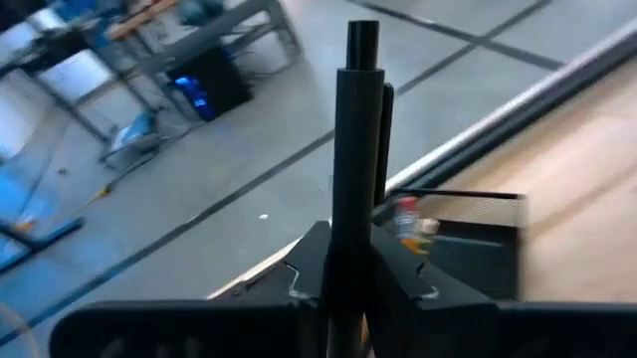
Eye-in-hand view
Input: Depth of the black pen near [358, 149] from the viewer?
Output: About 7.7 centimeters.
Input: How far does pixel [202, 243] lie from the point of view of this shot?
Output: It's about 177.3 centimeters away.
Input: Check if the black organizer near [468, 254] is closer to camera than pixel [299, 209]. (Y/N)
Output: Y.
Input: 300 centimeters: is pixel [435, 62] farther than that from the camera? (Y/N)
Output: N.
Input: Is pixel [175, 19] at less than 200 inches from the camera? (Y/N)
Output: Y.
